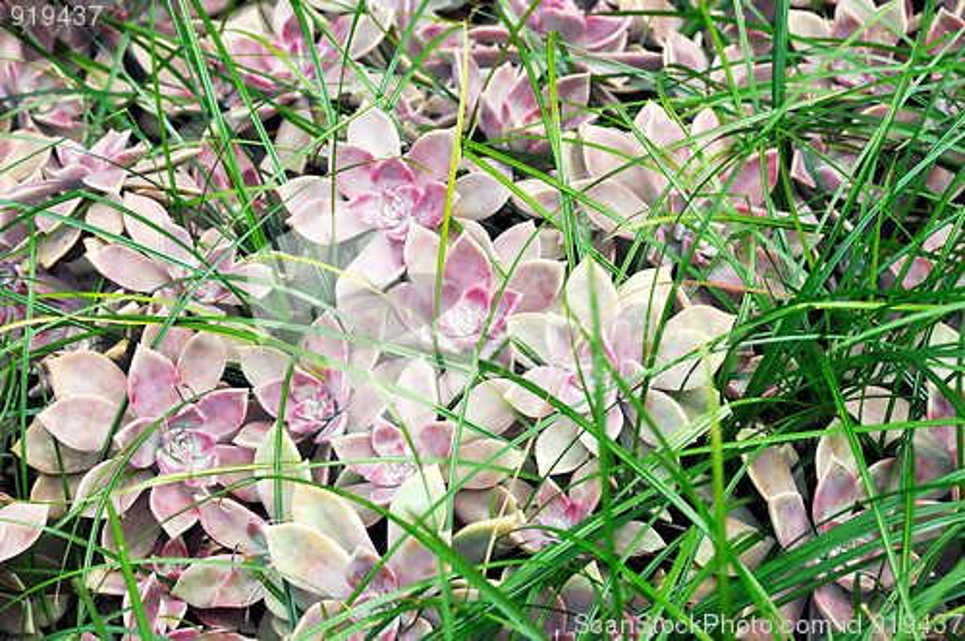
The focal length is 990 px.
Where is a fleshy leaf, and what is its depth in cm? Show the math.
Pixel: (309, 558)
Opposite edges: (265, 528), (350, 589)
Apparent span = sqrt((350 - 265)**2 + (589 - 528)**2) = 105 px
Real span ~ 4.2 cm
Depth = focal length * real span / apparent span = 990 * 4.2 / 105 = 39.6 cm
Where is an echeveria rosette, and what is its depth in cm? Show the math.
Pixel: (182, 425)
Opposite edges: (168, 533), (195, 334)
Apparent span = sqrt((195 - 168)**2 + (533 - 334)**2) = 201 px
Real span ~ 8.8 cm
Depth = focal length * real span / apparent span = 990 * 8.8 / 201 = 43.3 cm
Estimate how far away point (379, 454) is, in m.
0.42
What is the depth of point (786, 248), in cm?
46.6
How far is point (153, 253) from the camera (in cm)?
46.0
